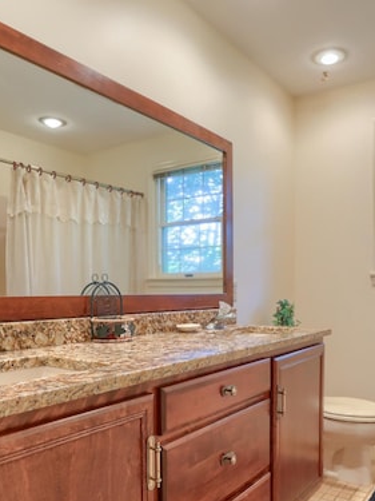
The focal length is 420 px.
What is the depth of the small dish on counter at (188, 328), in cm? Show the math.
Edge pixels: (175, 327), (202, 327)
Actual size ≈ 12.7 cm
Size in the image = 202 - 175 = 27 px
Distance from the camera = focal length * actual size / size in the image = 420 * 12.7 / 27 = 197.6 cm
